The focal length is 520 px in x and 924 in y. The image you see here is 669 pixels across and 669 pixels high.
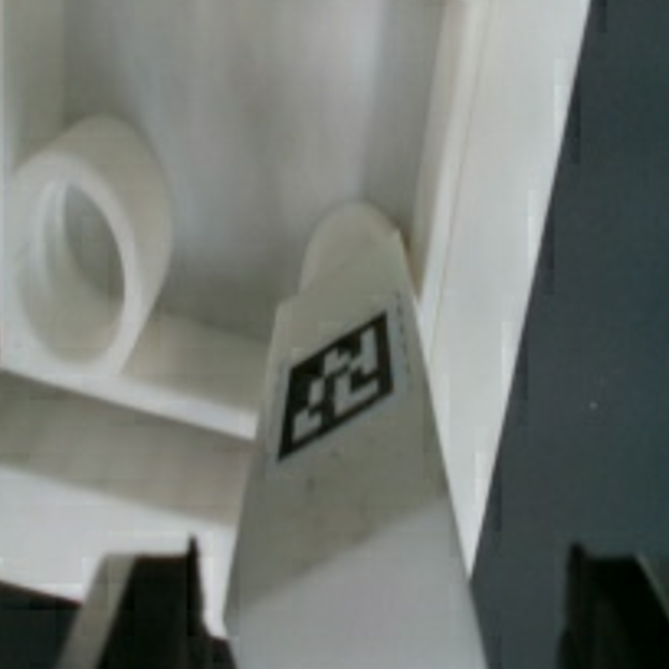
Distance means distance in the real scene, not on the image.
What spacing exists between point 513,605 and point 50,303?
152 mm

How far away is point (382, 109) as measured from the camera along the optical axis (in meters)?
0.140

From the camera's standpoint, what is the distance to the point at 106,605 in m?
0.075

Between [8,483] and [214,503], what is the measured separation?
5.2cm

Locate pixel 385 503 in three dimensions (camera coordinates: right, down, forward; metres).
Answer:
(0.007, 0.013, 0.068)

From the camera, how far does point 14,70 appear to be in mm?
117

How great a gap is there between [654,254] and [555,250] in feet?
0.097

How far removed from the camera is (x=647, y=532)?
17.4 cm

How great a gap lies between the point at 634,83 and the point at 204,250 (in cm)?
12.3

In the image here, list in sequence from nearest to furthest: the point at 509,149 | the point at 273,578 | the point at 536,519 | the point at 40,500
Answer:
the point at 273,578, the point at 509,149, the point at 40,500, the point at 536,519

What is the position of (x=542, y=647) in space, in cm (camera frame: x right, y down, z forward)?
(7.4, 6.3, 18.4)

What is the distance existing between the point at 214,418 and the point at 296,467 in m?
0.060

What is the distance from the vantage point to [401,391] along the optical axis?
82 millimetres

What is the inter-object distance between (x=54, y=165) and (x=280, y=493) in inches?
2.99

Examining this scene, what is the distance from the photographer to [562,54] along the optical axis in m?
0.110

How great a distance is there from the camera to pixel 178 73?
13.8 centimetres

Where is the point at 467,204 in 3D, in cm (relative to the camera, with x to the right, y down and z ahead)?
(3.1, -1.7, 11.8)

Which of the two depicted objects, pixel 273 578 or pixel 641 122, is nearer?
pixel 273 578

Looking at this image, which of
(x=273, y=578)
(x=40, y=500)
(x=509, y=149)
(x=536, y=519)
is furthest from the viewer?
(x=536, y=519)

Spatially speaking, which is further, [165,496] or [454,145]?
[165,496]

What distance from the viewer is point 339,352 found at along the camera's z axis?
0.099m

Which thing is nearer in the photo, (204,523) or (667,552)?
(204,523)

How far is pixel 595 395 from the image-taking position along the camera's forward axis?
16.2 cm
